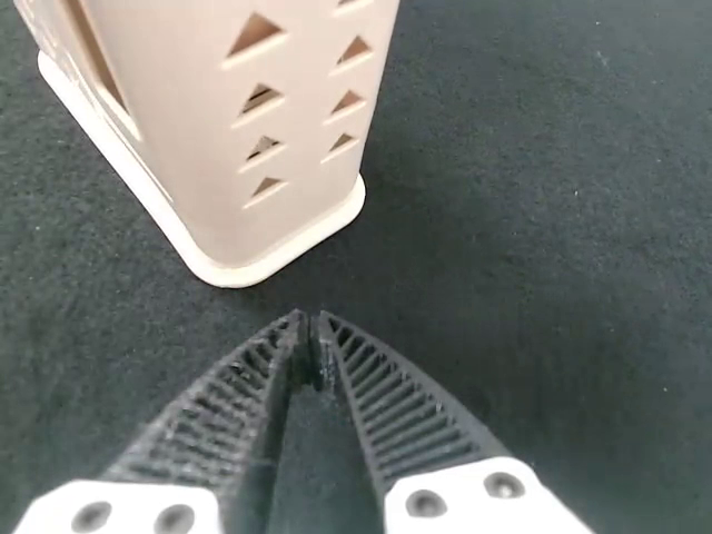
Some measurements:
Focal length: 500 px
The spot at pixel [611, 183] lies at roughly 203 mm from the camera.
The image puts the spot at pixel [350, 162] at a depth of 156 mm.
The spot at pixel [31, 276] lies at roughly 161 mm from the camera.
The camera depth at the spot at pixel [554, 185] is 200 mm.
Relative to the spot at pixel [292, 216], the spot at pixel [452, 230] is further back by 30 mm.
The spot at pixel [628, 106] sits 224 mm from the camera.
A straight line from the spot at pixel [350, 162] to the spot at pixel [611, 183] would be 115 mm long.
